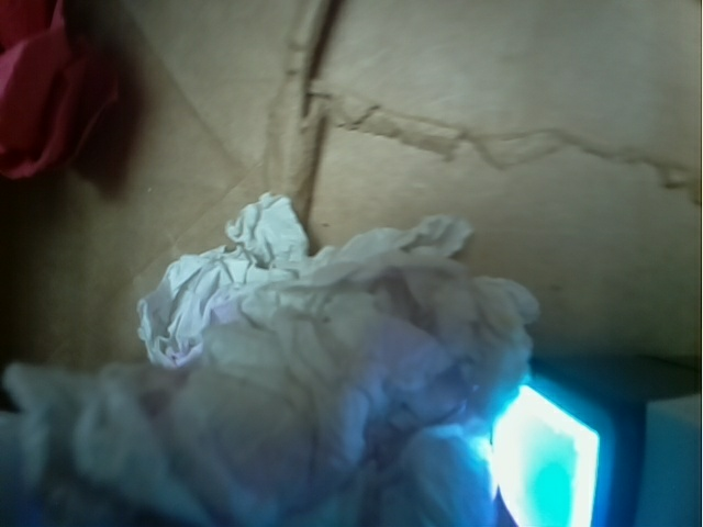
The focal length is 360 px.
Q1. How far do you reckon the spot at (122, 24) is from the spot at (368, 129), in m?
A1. Roughly 0.056 m.

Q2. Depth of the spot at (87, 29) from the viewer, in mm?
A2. Roughly 71 mm.

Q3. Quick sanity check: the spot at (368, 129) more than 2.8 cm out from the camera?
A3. Yes.

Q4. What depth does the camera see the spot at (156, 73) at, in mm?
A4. Roughly 68 mm.

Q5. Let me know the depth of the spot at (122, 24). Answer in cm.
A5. Roughly 6.8 cm.

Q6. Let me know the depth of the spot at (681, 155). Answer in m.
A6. Roughly 0.054 m.

